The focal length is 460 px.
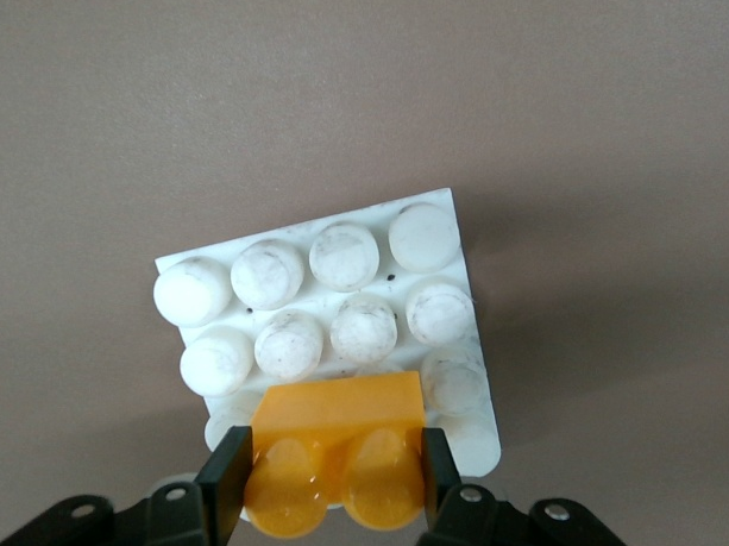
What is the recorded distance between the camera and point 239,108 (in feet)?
0.602

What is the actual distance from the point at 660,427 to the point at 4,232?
0.308 meters

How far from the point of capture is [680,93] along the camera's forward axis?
18.1 cm

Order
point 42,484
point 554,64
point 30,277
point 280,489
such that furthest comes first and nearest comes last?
point 42,484
point 30,277
point 554,64
point 280,489

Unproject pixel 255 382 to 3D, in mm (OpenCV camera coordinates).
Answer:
(-47, 47, 197)

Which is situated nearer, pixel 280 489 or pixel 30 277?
pixel 280 489

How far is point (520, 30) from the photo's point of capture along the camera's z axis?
0.579 ft

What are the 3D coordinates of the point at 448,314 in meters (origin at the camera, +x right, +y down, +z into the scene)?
(0.033, 0.016, 0.178)

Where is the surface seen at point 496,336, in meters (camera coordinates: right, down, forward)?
(0.059, 0.028, 0.205)

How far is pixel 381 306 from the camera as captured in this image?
0.183 meters

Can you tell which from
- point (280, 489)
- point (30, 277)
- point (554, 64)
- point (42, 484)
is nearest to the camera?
point (280, 489)

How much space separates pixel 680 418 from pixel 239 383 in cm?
20.2

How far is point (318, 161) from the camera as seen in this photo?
0.188 m

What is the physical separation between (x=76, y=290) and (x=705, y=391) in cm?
28.8

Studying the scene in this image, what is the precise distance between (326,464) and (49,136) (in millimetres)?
170

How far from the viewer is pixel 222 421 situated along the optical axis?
7.55 inches

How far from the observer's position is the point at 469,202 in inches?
7.54

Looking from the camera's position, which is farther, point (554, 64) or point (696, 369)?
point (696, 369)

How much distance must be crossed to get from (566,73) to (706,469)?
19.7cm

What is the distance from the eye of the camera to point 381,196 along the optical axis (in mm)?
191

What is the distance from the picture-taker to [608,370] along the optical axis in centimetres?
20.8

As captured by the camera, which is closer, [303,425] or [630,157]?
[303,425]

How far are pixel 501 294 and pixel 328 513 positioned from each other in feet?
0.452
